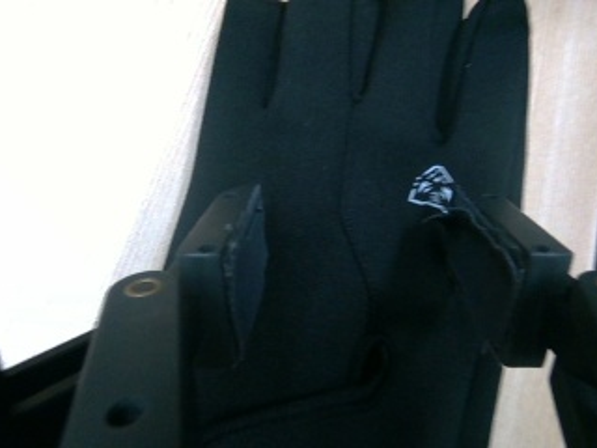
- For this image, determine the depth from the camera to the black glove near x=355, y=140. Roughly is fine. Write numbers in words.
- eleven centimetres
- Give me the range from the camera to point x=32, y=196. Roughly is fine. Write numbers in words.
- thirteen centimetres
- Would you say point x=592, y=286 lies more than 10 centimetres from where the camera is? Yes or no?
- no
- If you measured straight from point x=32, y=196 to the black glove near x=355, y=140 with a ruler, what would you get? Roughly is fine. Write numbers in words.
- ten centimetres
